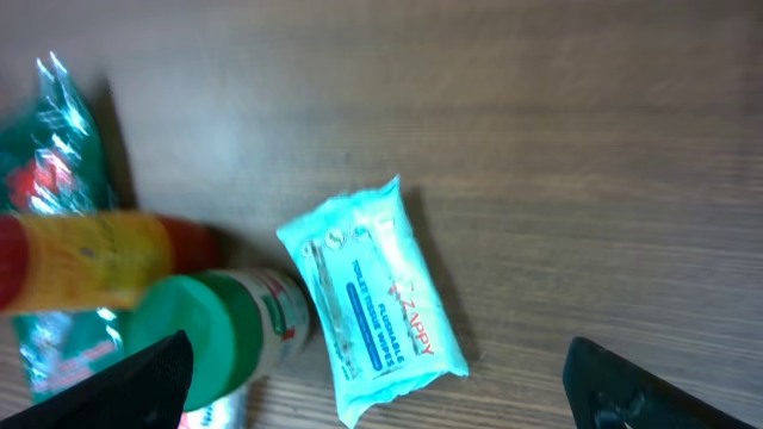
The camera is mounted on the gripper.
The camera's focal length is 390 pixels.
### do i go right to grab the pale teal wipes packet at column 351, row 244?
no

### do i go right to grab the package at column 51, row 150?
no

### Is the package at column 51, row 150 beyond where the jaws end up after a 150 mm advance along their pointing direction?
yes

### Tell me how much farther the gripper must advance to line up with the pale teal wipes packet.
124 mm

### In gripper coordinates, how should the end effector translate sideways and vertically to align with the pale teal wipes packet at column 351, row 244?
left by 16 mm / down by 38 mm

